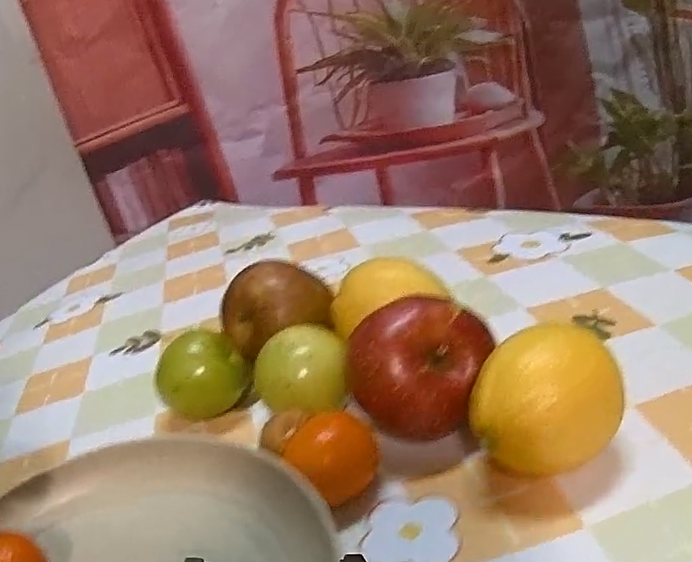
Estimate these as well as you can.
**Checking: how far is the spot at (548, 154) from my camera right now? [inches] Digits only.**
41.2

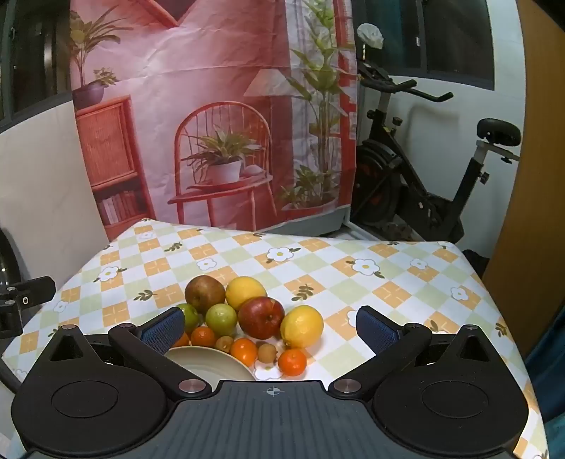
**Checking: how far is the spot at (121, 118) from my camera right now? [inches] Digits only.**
28.4

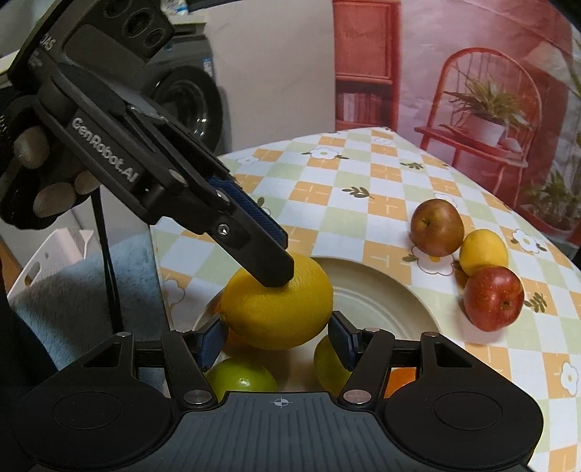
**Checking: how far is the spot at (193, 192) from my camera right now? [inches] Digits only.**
3.9

